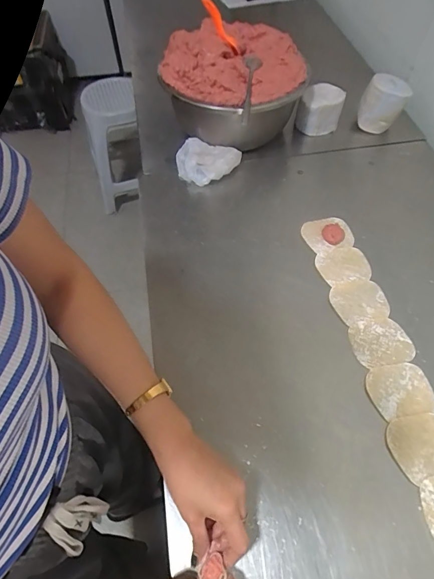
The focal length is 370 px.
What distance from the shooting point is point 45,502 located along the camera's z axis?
317mm

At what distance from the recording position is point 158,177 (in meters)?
0.722

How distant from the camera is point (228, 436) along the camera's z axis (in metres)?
0.455

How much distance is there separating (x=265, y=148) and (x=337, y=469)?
0.610 m

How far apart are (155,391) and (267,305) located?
242 mm

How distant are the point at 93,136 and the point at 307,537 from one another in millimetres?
1586

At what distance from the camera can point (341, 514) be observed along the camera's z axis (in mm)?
411

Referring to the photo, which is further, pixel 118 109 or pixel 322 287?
pixel 118 109

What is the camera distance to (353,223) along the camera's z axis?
0.649m

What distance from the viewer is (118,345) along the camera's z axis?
38.3 cm

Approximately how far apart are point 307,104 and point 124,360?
2.196 feet

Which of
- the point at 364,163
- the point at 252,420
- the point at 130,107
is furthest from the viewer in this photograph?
the point at 130,107

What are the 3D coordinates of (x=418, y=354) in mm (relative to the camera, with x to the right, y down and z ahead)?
(282, 92, 511)

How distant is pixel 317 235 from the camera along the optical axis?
629mm

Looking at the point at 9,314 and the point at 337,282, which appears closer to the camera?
the point at 9,314

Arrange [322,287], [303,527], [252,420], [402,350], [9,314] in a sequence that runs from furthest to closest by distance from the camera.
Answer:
[322,287], [402,350], [252,420], [303,527], [9,314]

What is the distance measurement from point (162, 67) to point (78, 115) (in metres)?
1.737

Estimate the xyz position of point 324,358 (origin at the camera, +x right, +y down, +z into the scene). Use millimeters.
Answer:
(152, 97, 513)

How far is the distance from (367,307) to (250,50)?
56.0cm

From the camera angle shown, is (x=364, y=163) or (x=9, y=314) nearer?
(x=9, y=314)

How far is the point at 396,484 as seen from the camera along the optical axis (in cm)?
42.5

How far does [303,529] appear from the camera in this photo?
0.405 metres

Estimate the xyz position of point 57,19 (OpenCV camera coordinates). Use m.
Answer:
(-0.938, -1.583, 2.145)
